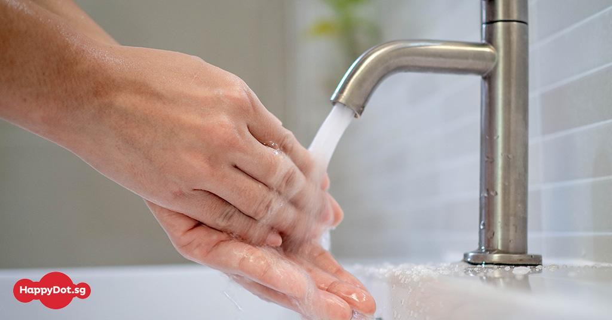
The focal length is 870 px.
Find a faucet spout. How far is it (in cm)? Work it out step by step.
Pixel: (409, 63)
Edge pixels: (338, 83), (492, 47)
Apparent size = sqrt((492 - 338)**2 + (83 - 47)**2) = 158 px
Real size ~ 10.4 cm
Distance from the camera = focal length * real size / apparent size = 870 * 10.4 / 158 = 57.3 cm
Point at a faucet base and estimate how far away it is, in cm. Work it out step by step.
Pixel: (502, 258)
Edge pixels: (463, 257), (541, 260)
Apparent size = sqrt((541 - 463)**2 + (260 - 257)**2) = 78 px
Real size ~ 5.0 cm
Distance from the camera = focal length * real size / apparent size = 870 * 5.0 / 78 = 55.8 cm
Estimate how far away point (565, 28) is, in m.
0.644
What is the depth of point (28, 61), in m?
0.507
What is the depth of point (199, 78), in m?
0.536
